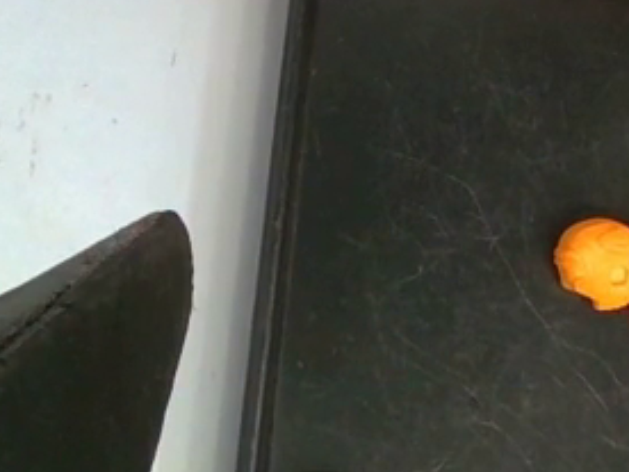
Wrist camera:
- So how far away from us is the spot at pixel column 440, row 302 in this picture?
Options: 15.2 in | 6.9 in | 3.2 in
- 15.2 in
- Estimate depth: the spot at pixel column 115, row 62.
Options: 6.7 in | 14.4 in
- 14.4 in
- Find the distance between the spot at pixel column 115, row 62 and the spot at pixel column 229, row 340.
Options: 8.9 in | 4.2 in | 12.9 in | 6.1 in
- 4.2 in
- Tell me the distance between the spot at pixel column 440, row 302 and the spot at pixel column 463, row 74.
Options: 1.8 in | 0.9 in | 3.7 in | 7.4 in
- 3.7 in
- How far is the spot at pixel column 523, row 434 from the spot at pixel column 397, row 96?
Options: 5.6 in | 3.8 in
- 5.6 in
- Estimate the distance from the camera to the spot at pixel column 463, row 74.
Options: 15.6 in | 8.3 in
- 15.6 in
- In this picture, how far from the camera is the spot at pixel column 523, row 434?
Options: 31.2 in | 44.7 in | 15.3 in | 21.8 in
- 15.3 in
